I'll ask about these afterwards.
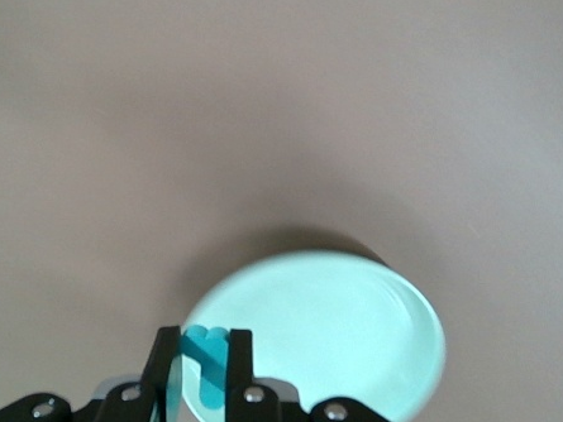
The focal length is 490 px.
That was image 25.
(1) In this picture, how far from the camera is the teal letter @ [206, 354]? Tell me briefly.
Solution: It's 149 millimeters away.
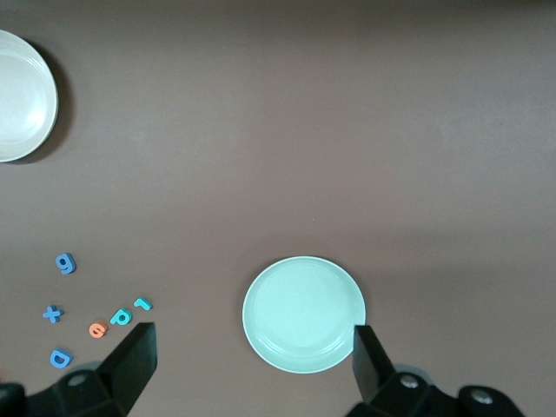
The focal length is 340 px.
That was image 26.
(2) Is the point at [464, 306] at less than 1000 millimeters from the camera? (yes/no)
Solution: yes
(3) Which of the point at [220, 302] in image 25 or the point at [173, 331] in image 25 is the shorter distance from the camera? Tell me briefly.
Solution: That's the point at [173, 331] in image 25.
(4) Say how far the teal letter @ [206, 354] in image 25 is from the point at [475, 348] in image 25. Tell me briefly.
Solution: Roughly 329 millimeters.
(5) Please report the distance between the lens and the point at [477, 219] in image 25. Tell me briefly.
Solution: It's 359 millimeters away.
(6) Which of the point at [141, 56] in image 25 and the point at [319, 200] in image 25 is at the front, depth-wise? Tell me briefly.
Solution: The point at [141, 56] in image 25 sits closer.
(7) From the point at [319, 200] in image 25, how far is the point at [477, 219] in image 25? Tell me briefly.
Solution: Estimated: 115 millimeters.
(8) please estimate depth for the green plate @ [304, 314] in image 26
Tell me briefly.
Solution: Around 562 millimeters.
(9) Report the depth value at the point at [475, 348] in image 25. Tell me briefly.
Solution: The depth is 417 millimeters.
